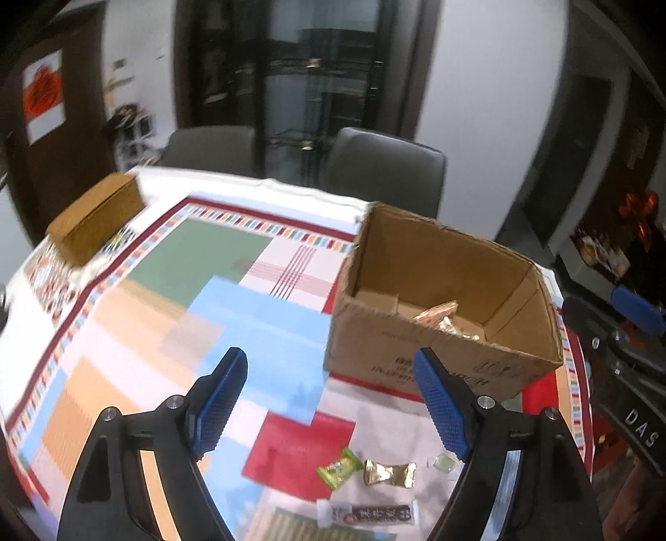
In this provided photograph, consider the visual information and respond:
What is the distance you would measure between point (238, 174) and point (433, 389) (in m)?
0.771

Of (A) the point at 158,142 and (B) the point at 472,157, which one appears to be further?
(A) the point at 158,142

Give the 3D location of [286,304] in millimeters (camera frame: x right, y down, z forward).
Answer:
(-62, 30, 362)

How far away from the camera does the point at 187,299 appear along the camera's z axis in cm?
34.5

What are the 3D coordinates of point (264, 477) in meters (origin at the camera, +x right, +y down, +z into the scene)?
(-0.068, 0.203, 0.204)

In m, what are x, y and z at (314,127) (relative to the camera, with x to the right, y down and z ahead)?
(-0.089, -0.874, 1.253)

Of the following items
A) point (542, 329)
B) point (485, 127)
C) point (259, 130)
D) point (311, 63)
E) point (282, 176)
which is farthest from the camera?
point (282, 176)

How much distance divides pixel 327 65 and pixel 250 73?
50.4 cm

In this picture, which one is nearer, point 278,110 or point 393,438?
point 393,438

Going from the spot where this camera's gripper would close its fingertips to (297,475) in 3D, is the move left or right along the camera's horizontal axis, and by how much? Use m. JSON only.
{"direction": "left", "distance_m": 0.034}

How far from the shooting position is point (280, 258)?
1.392 ft

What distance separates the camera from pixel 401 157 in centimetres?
71.1

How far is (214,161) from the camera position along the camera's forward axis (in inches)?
26.78

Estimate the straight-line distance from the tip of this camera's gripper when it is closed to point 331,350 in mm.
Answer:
124

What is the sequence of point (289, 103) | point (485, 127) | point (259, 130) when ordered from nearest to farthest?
point (485, 127)
point (289, 103)
point (259, 130)

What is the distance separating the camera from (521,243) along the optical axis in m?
1.964

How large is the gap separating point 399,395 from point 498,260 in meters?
0.207

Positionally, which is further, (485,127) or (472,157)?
(472,157)

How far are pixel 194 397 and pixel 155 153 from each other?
6.435 feet

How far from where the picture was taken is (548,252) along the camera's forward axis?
1899 millimetres

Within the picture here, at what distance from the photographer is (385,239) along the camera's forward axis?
306 mm

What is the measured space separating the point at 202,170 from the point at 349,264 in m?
0.714

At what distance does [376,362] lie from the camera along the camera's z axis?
0.238m

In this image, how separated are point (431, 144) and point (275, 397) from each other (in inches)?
47.53

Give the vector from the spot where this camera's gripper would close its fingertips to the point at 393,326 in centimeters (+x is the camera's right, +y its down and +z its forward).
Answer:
(4.9, -0.1, 5.8)

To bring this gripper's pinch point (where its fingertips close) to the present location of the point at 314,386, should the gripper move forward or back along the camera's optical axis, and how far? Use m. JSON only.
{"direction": "forward", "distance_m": 0.153}

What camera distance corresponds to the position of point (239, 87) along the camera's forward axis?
1.174 m
